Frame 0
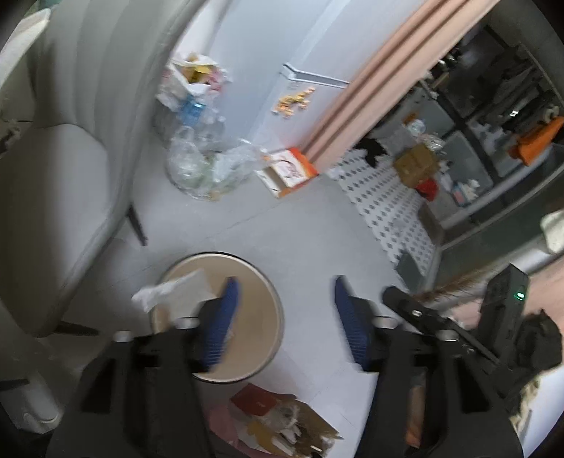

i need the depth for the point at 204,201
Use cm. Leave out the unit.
89.6
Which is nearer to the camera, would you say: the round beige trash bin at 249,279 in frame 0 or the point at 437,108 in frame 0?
round beige trash bin at 249,279 in frame 0
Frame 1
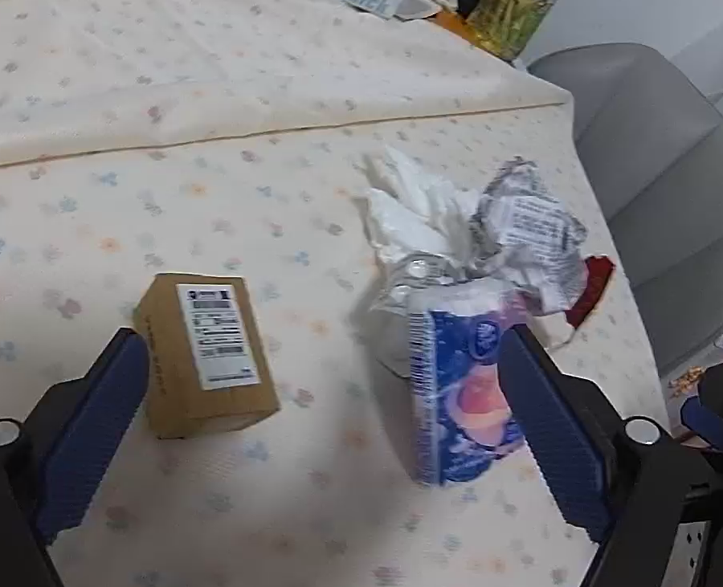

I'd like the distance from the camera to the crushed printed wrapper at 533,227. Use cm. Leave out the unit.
21.7
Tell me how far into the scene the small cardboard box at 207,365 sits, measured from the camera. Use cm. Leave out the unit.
13.0
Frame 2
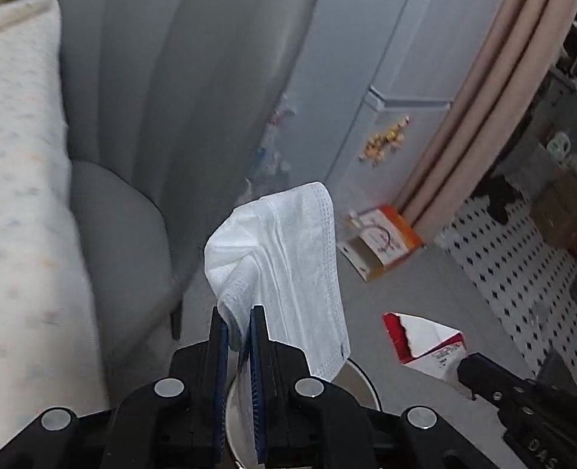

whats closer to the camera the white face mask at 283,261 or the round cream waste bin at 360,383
white face mask
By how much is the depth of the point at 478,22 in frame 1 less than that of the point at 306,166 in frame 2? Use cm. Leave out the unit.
55.9
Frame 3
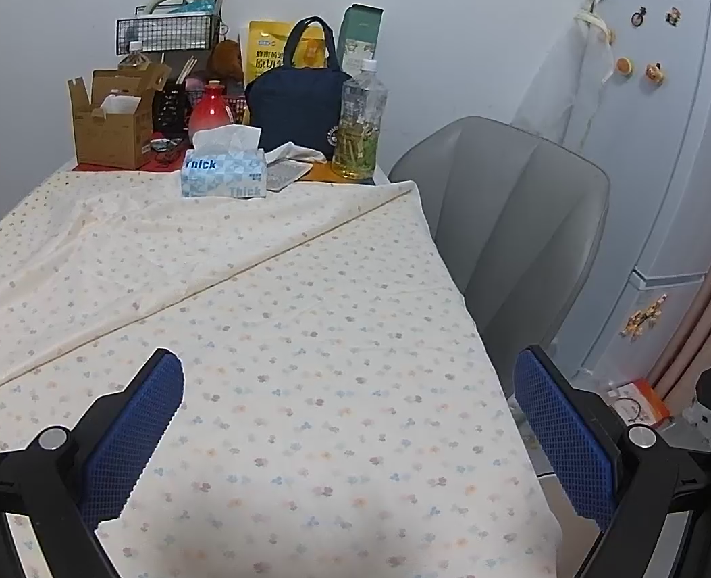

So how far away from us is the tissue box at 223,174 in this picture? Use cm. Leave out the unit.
59.3
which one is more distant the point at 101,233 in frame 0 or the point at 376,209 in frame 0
point at 376,209 in frame 0
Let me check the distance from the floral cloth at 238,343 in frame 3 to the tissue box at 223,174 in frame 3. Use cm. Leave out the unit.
31.5
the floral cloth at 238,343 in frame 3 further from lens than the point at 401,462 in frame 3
Yep
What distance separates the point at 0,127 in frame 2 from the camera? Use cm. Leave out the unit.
19.6
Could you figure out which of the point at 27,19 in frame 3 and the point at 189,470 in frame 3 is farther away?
point at 27,19 in frame 3
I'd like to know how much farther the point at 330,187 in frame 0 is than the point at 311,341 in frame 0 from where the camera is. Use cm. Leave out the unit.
51.2
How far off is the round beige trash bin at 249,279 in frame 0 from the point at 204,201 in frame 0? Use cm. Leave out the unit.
56.6
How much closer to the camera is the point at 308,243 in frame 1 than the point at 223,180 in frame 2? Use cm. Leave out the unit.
19.9
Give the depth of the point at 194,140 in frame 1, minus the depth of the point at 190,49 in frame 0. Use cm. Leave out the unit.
-50.8
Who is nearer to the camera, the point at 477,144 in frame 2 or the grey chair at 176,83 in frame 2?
grey chair at 176,83 in frame 2
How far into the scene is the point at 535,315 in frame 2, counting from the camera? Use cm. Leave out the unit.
145.9
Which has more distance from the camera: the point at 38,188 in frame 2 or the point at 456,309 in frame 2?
point at 456,309 in frame 2
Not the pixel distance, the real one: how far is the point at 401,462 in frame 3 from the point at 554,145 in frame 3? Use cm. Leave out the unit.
67.9
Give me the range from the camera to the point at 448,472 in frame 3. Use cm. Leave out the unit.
30.7
